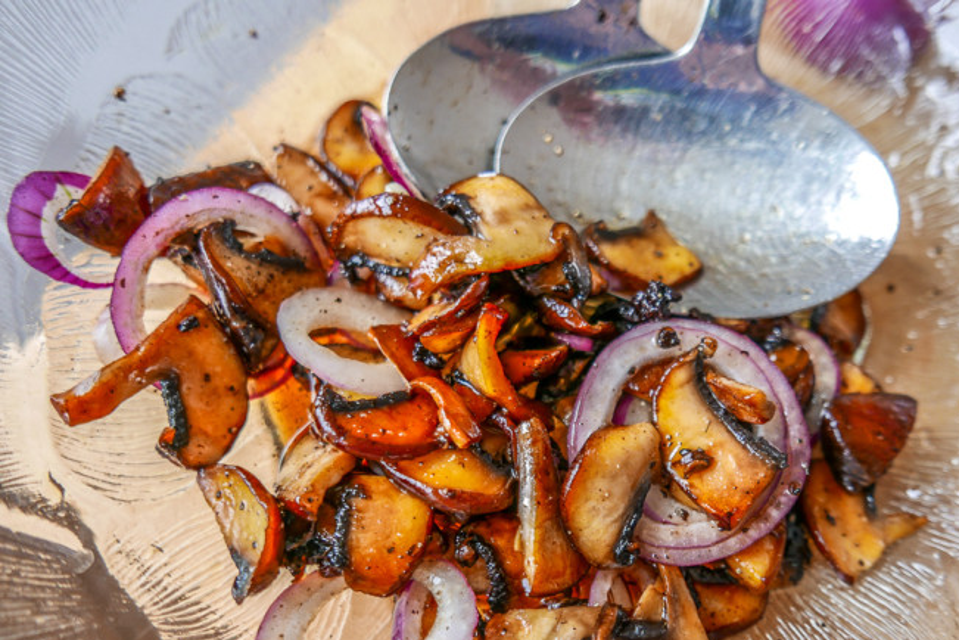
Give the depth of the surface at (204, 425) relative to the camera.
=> Somewhere near 16.4 cm.
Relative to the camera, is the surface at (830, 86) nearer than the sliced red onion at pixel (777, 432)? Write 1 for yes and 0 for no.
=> 0
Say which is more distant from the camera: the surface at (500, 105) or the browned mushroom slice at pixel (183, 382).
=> The surface at (500, 105), I'd say.
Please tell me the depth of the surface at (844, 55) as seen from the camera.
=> Roughly 21.7 cm from the viewpoint.
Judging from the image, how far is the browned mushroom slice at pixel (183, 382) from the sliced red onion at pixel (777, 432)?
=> The distance is about 11.3 cm.
